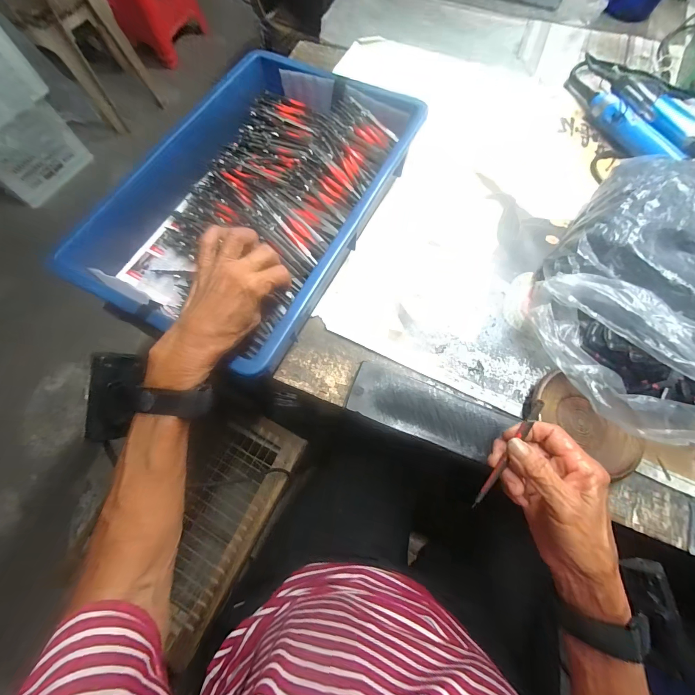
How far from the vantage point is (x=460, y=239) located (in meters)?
0.448

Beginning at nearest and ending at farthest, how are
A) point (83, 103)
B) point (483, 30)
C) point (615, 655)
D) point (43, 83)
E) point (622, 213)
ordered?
1. point (615, 655)
2. point (622, 213)
3. point (483, 30)
4. point (43, 83)
5. point (83, 103)

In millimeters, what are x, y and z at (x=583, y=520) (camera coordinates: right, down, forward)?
(169, 124, 231)

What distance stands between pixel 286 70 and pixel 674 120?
0.565 metres

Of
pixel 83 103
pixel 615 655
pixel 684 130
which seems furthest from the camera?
pixel 83 103

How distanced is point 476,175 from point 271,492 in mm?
569

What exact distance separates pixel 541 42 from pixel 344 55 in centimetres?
36.3

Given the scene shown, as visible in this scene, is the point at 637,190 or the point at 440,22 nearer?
the point at 637,190

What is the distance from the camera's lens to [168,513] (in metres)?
0.251

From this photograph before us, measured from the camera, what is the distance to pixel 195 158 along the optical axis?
0.479m

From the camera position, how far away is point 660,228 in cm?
34.5

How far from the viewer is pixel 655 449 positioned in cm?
34.3

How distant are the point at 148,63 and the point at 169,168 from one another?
167.6 cm

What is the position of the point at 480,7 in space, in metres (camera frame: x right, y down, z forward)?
(0.259, -0.663, 0.633)

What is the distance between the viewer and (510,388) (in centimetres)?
37.2

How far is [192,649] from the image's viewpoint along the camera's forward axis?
42.7 cm

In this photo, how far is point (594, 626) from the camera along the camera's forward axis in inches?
9.55

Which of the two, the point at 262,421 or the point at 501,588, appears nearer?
the point at 501,588

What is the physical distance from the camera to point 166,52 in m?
1.530

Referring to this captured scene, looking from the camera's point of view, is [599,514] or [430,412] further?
[430,412]

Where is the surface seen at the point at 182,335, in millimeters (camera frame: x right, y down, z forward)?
(-133, -10, 262)

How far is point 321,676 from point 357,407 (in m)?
0.211

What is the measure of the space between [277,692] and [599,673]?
0.774 feet
